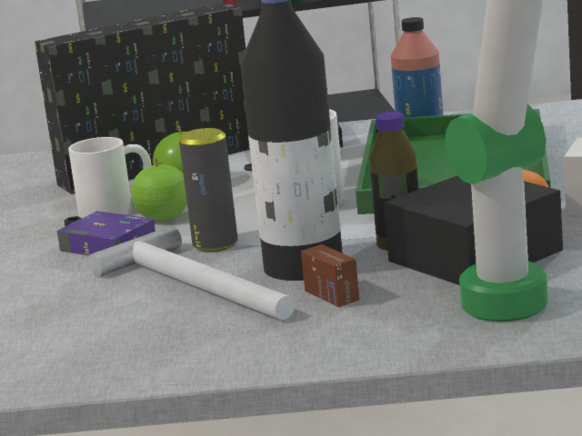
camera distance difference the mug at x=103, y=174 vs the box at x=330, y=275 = 0.32 m
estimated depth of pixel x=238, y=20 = 2.04 m
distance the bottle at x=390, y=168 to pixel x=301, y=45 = 0.18 m
